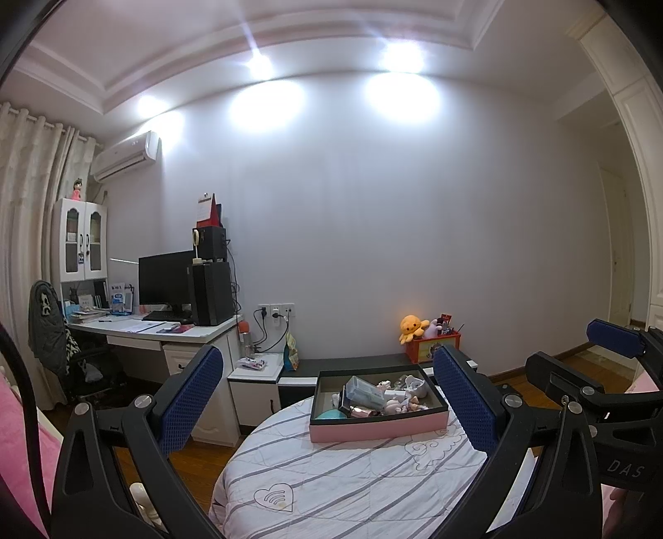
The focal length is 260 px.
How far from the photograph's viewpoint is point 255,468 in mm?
333

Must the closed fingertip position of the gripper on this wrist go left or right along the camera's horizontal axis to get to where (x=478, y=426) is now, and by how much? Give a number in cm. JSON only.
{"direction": "right", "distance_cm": 5.0}

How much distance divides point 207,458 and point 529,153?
10.552 feet

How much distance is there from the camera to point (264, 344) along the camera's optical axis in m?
1.626

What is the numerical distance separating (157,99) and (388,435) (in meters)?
2.585

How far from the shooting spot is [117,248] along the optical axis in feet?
5.581

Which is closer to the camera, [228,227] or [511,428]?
[511,428]

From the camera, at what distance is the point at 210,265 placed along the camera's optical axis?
132.9cm

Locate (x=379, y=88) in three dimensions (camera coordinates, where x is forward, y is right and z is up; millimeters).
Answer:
(1549, 412, 1413)

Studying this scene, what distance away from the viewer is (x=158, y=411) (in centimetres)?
6.1

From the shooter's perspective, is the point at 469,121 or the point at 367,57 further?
the point at 469,121

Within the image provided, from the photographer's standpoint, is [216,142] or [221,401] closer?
[221,401]

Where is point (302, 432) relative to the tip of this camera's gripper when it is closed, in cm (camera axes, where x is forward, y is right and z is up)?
(32.1, -4.8, -29.3)

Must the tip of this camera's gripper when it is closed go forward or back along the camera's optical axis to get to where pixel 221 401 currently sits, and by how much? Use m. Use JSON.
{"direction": "forward", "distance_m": 1.036}

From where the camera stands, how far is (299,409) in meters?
0.545

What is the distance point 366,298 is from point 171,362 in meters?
1.215

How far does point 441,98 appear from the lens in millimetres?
1525

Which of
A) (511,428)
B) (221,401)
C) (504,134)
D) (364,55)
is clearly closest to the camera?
(511,428)

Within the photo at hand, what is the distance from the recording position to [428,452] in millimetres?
345

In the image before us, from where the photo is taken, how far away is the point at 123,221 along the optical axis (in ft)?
5.541

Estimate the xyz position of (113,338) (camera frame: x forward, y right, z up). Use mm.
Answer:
(1140, -1322, -405)

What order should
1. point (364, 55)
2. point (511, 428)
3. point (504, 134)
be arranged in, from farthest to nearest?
point (504, 134)
point (364, 55)
point (511, 428)

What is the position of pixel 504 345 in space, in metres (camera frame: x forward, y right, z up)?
(1.565, 1.386, -0.565)

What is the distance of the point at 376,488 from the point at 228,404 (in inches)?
47.62

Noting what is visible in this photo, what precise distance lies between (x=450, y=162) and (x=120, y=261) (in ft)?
9.111

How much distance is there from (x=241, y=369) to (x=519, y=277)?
6.735 ft

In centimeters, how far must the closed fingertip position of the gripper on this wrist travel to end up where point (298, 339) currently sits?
156.2
